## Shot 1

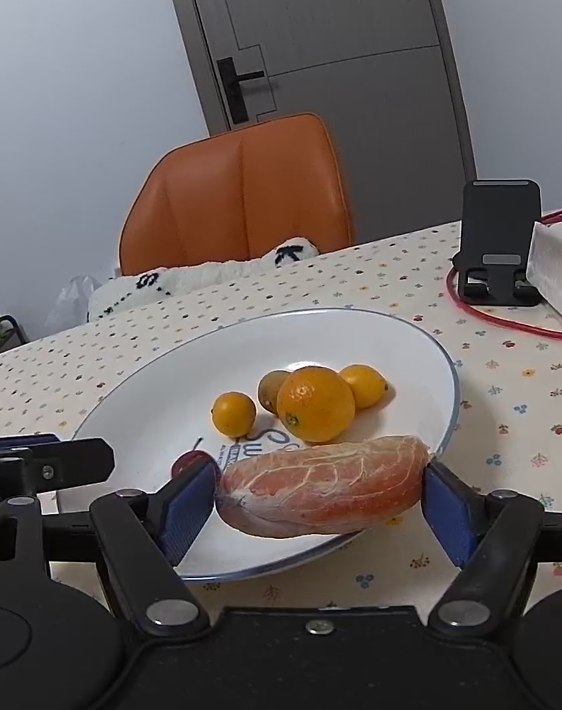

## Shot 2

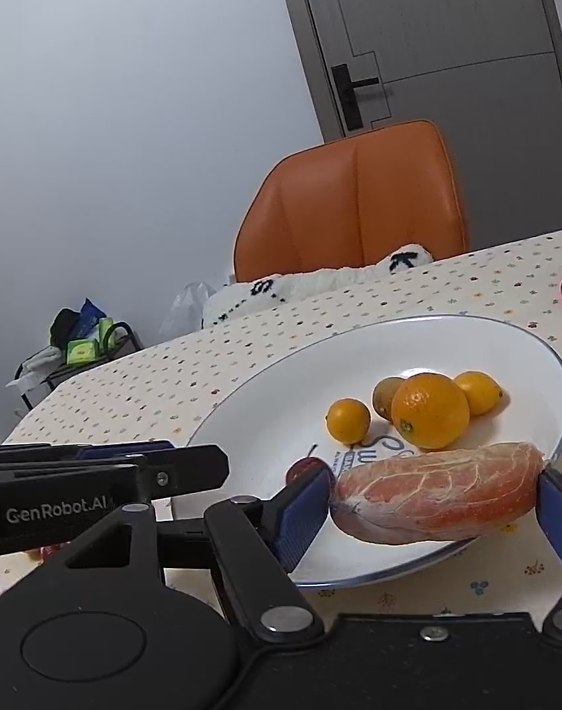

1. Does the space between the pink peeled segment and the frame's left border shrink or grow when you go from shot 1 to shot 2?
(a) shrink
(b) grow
(b)
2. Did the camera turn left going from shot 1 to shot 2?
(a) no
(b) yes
(b)
